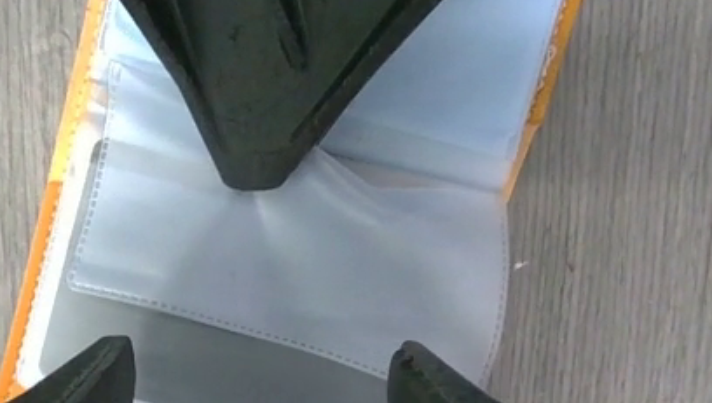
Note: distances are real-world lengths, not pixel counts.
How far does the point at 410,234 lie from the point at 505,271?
2.4 cm

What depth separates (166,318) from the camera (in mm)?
157

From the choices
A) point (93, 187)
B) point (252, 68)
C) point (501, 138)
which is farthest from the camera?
point (501, 138)

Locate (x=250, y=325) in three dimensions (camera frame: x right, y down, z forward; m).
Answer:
(-0.023, 0.027, 0.160)

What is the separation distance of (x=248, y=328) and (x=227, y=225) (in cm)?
2.3

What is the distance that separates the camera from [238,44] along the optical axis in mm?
130

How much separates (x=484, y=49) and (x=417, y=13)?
57mm

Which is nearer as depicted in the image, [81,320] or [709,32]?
[81,320]

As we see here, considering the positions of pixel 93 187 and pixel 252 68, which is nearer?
pixel 252 68

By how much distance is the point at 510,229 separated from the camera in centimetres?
18.6

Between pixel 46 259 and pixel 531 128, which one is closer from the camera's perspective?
pixel 46 259

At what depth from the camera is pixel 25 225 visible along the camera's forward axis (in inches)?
6.61

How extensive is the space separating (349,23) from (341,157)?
0.05 metres

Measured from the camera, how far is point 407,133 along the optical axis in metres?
0.17

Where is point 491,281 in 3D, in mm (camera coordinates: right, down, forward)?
(29, 18, 170)

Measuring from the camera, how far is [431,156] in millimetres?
172

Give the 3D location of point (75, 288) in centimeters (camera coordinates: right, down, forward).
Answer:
(-5.9, 1.8, 15.3)

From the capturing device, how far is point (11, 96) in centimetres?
16.5

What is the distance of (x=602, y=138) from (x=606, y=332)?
4.8cm

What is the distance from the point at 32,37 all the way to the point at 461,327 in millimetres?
115

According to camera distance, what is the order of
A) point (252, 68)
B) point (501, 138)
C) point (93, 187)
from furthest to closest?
1. point (501, 138)
2. point (93, 187)
3. point (252, 68)

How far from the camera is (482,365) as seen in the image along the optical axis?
17.1 centimetres

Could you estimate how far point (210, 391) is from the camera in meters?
0.16
